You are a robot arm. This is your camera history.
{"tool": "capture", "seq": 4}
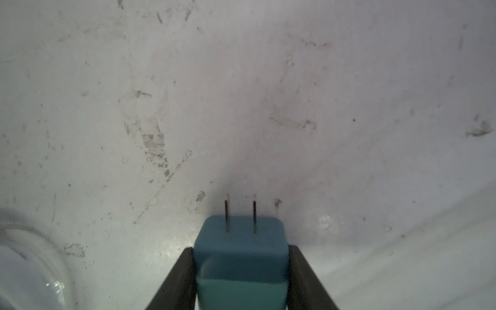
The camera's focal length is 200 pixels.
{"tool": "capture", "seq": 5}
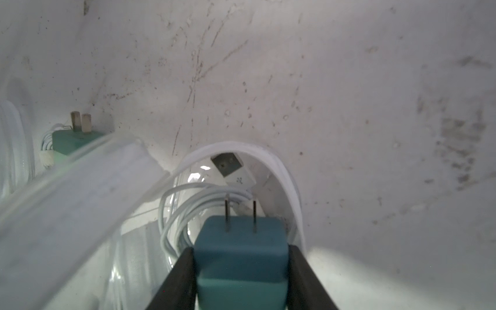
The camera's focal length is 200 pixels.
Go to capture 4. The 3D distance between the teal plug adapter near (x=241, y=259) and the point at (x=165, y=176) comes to 5.7 cm.
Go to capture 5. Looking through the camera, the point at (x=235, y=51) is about 10.7 cm away.
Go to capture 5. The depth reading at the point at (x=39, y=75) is 19.2 cm.
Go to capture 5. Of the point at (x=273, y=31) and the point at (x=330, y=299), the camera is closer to the point at (x=330, y=299).
